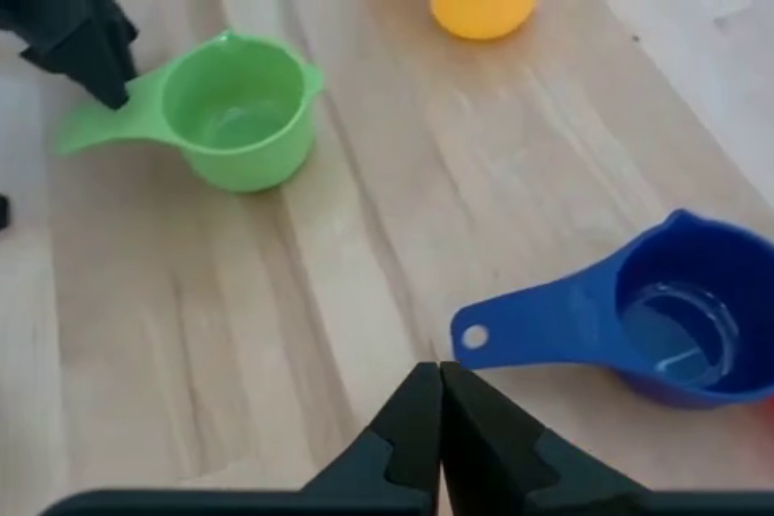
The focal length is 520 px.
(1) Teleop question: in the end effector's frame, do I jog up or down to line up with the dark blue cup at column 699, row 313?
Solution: down
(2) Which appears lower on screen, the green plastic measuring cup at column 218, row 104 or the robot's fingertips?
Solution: the robot's fingertips
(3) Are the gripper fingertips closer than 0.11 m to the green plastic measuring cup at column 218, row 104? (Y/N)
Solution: N
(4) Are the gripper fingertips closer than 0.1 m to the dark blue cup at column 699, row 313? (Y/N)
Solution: N
